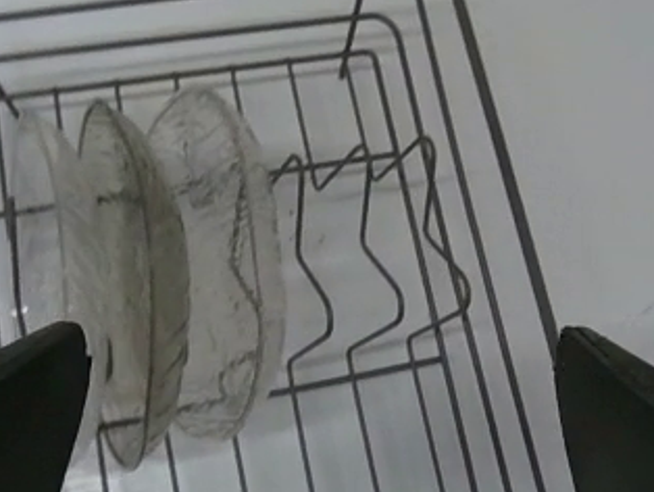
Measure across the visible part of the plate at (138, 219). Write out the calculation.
Real span ≈ 12.7 cm
Edges: (126, 117), (154, 445)
Span in the image = √((154 − 126)² + (445 − 117)²) = 329 px
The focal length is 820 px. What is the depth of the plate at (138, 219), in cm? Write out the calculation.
Depth = focal length × real span ÷ span in the image = 820 × 12.7 ÷ 329 = 31.7 cm
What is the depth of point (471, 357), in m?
0.423
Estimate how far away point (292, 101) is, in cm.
44.8
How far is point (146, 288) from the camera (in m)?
0.289
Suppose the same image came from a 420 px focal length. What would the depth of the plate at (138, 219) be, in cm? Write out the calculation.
Depth = focal length × real span ÷ span in the image = 420 × 12.7 ÷ 329 = 16.2 cm
